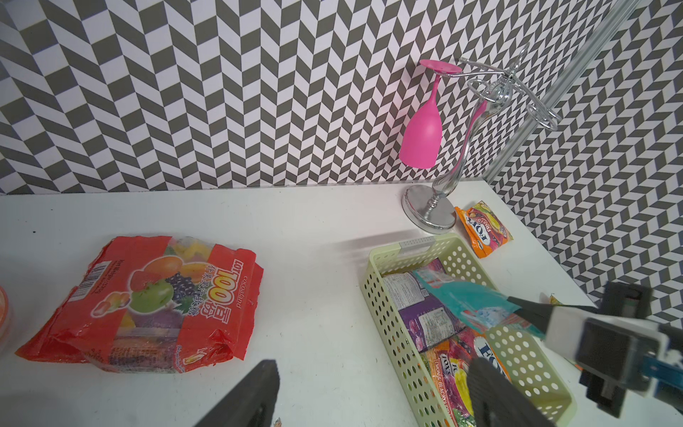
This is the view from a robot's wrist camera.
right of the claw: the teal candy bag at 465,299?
Yes
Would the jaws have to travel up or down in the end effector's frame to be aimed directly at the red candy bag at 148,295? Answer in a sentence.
Go down.
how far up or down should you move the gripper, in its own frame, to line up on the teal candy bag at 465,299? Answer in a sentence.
Move 4.6 inches down.
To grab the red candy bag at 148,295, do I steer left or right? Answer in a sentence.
I'd say left.
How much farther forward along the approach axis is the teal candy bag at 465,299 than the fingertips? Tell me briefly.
6.3 inches along the approach axis.
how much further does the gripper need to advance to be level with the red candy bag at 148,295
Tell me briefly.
5.6 inches along the approach axis.
